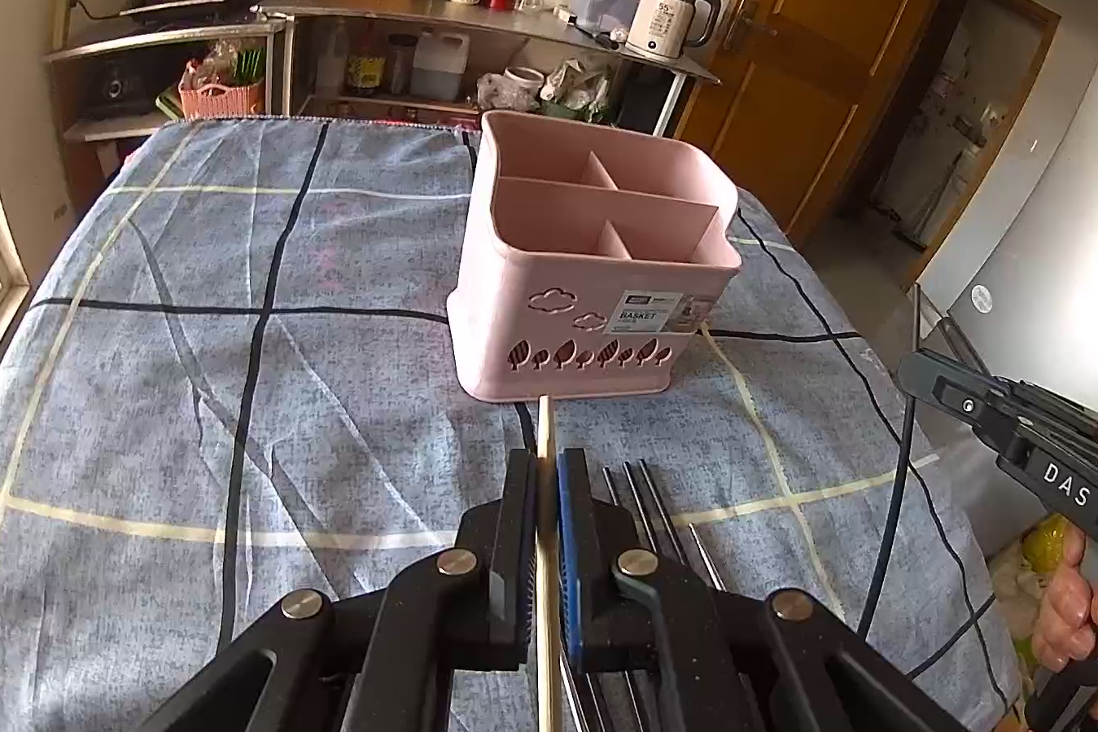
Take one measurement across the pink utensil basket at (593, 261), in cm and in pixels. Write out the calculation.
Physical size ≈ 17.3 cm
Edges: (572, 399), (621, 129)
Apparent size = √((621 - 572)² + (399 - 129)²) = 274 px
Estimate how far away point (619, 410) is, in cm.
31.4
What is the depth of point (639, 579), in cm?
7.6
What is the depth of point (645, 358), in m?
0.318
